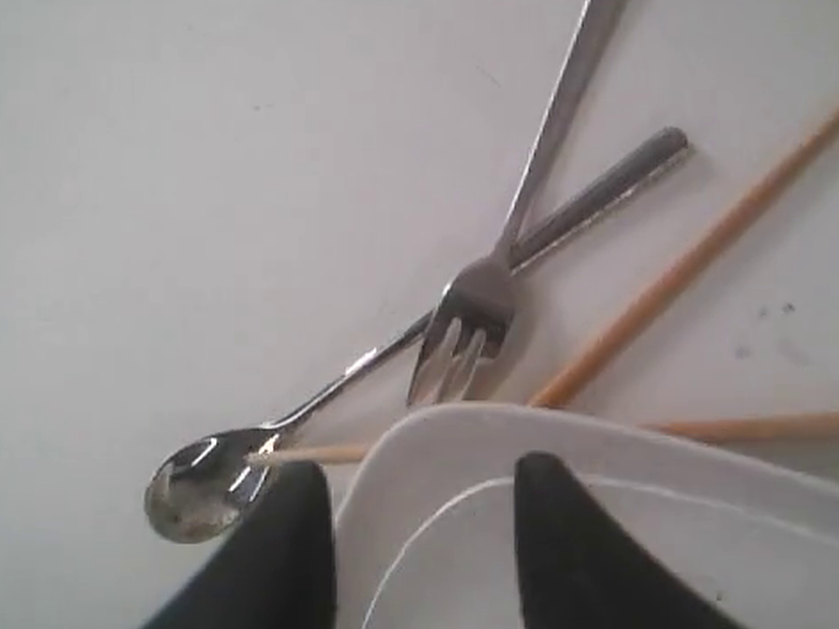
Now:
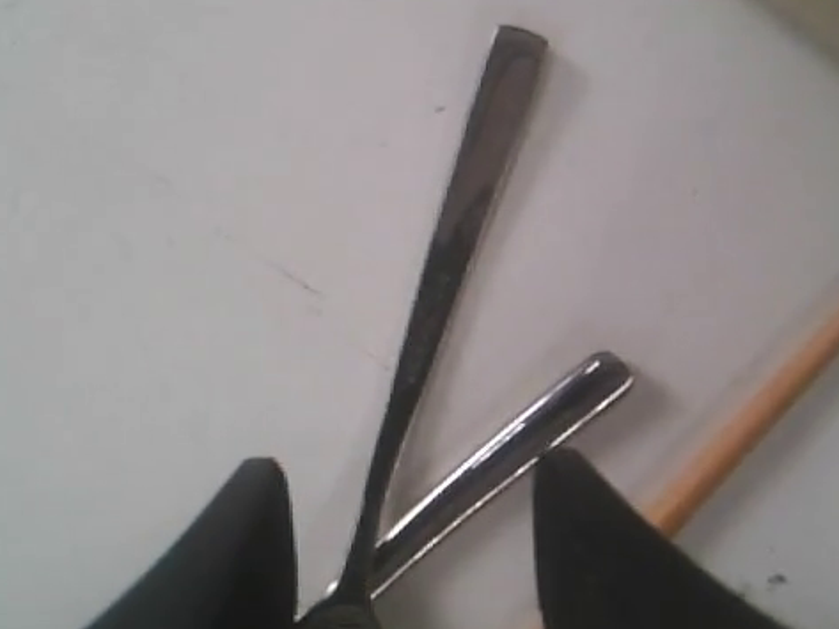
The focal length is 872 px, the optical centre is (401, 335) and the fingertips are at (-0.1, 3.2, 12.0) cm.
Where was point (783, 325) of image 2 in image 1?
[792, 123]
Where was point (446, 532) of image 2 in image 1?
[563, 239]
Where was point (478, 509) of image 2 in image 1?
[586, 226]
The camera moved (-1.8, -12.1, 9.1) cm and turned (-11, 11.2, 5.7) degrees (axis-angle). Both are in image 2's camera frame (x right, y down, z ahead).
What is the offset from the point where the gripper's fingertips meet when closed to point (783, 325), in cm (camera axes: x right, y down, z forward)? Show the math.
Same point in image 1: (792, 123)
Lens distortion: small
Without the rotation = (792, 123) rotated by (11, -11.2, -5.7) degrees = (590, -76)
Shift in y = -76 - 325 = -401 px
Pixels from centre = -76 - 335 = -411 px
Depth = (focal length * move down - pixels from centre * move ahead) / shift = (872 * (-12.1) - (-411) * 9.1) / (-401) = (-10551.2 - (-3740.1)) / (-401) = -6811.1 / (-401) = 17.0 cm
Right of the camera = (x - centre x) * depth / focal length = (783 - 401) * 17.0 / 872 = 7.4 cm
Down from the camera = (y - centre y) * depth / focal length = (325 - 335) * 17.0 / 872 = -0.2 cm
Offset = (right, down, depth) - fingertips = (7.4, -0.2, 17.0) - (-0.1, 3.2, 12.0) = (7.5, -3.4, 5.0) cm
If I closed now, would that point be between the fingertips? no
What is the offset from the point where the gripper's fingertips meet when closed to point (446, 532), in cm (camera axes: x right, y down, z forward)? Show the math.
Same point in image 1: (563, 239)
Lens distortion: small
Without the rotation = (563, 239) rotated by (11, -11.2, -5.7) degrees = (375, 59)
Shift in y = 59 - 532 = -473 px
Pixels from centre = 59 - 335 = -276 px
Depth = (focal length * move down - pixels from centre * move ahead) / shift = (872 * (-12.1) - (-276) * 9.1) / (-473) = (-10551.2 - (-2511.6)) / (-473) = -8039.6 / (-473) = 17.0 cm
Right of the camera = (x - centre x) * depth / focal length = (446 - 401) * 17.0 / 872 = 0.9 cm
Down from the camera = (y - centre y) * depth / focal length = (532 - 335) * 17.0 / 872 = 3.8 cm
Offset = (right, down, depth) - fingertips = (0.9, 3.8, 17.0) - (-0.1, 3.2, 12.0) = (1.0, 0.6, 5.0) cm
If I closed now, would that point be between the fingertips? no
